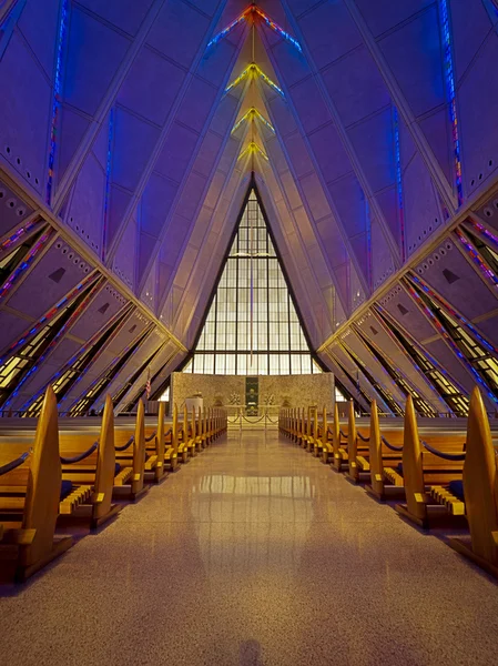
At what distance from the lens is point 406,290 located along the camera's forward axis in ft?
36.5

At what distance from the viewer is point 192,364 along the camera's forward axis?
3005cm

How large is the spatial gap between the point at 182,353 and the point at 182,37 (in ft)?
64.6

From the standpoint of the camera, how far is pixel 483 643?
178cm

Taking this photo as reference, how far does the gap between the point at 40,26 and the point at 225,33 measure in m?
7.76

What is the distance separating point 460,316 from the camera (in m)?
9.87

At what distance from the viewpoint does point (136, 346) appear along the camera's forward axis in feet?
57.2

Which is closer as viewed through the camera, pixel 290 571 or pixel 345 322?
pixel 290 571

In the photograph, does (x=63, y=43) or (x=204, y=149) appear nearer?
(x=63, y=43)

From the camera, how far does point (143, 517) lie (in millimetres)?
3811

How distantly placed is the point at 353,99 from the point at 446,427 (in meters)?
8.59

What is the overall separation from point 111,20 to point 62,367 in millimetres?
9118

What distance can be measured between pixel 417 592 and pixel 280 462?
18.1 ft

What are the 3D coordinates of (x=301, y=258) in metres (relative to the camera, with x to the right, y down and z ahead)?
(2.76, -3.97, 22.11)

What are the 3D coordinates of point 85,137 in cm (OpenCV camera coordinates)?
(-324, -389, 828)

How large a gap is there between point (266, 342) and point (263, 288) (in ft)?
13.8

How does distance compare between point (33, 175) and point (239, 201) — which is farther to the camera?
point (239, 201)

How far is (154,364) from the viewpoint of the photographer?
2305cm

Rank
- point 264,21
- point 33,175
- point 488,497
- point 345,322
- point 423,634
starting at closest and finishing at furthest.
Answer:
point 423,634 < point 488,497 < point 33,175 < point 264,21 < point 345,322

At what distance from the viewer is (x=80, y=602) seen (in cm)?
214

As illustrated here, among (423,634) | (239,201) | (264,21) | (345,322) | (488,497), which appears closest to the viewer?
(423,634)

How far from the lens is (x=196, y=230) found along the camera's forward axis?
19.2 m

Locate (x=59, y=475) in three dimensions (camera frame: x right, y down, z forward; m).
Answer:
(-1.27, 0.95, 2.79)
